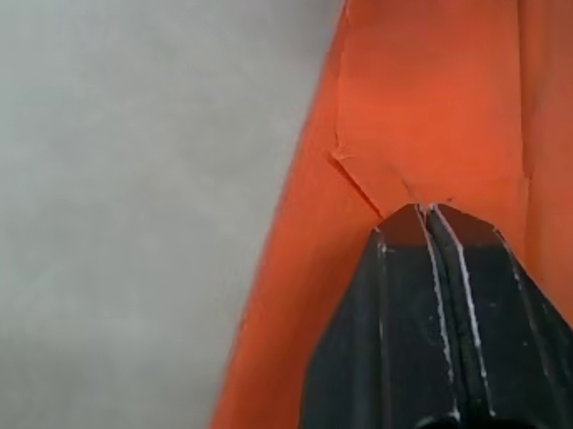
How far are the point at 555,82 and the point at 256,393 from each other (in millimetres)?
80

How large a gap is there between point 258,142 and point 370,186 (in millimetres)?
21

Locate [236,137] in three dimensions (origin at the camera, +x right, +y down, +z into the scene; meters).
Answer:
(-0.008, -0.013, 0.112)

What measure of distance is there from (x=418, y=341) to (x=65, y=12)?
0.310 ft

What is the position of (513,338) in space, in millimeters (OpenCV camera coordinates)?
(23, 12, 64)

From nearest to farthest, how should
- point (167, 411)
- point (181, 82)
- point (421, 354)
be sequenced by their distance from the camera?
point (421, 354), point (167, 411), point (181, 82)

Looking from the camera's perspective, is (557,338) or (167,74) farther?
(167,74)

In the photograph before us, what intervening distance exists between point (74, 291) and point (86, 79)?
0.132 ft

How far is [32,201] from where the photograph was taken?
102 millimetres

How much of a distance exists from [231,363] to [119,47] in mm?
63

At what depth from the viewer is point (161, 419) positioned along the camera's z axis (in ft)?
0.280

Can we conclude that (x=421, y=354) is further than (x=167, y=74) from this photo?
No

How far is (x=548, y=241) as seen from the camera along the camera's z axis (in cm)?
10.0

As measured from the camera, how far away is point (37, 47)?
119 mm

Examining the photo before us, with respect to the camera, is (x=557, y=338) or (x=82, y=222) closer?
(x=557, y=338)

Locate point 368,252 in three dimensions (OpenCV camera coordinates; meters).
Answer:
(0.010, 0.005, 0.079)

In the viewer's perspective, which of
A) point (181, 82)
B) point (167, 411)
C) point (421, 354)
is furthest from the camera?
point (181, 82)

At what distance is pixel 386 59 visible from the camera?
0.120m

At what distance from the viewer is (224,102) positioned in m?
0.115

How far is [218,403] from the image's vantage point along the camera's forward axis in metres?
0.085

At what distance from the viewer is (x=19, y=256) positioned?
97 mm

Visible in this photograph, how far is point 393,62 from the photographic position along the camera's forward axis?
0.119 metres

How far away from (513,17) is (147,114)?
0.237 ft
